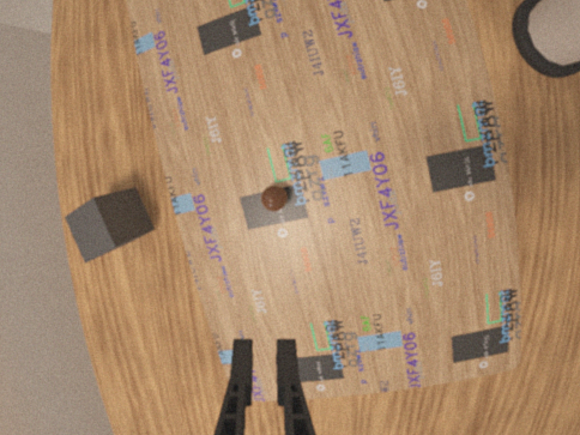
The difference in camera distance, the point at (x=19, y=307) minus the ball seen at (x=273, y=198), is 20 cm.
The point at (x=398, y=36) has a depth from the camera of 34 cm.
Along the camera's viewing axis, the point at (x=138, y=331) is 48 cm out.
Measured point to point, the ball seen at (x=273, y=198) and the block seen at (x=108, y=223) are 18 cm apart.
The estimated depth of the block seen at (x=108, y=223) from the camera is 37 cm.
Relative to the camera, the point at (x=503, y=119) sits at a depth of 34 cm.
